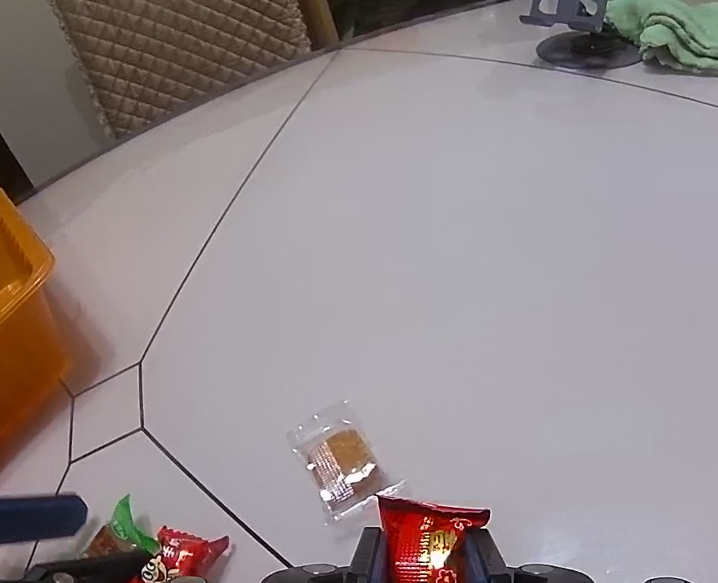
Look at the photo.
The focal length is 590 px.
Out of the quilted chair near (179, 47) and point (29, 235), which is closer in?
Point (29, 235).

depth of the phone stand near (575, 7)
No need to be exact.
About 15 inches.

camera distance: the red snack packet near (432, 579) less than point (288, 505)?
Yep.

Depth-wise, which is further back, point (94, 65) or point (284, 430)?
Point (94, 65).

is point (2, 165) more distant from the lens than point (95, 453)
Yep.

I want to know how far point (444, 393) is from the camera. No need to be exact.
About 9 inches.

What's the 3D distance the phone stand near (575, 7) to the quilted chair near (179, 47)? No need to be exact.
About 34 inches.

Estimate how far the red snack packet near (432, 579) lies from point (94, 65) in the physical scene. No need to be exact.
About 45 inches.

